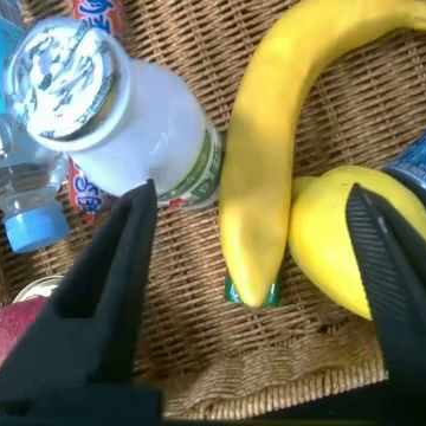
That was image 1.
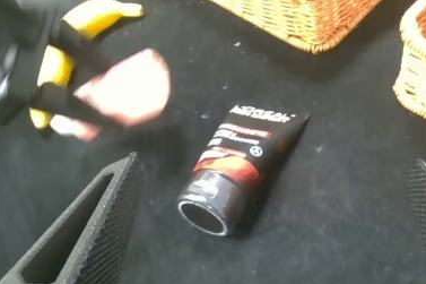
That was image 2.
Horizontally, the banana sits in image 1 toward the right.
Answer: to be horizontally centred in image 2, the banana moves right.
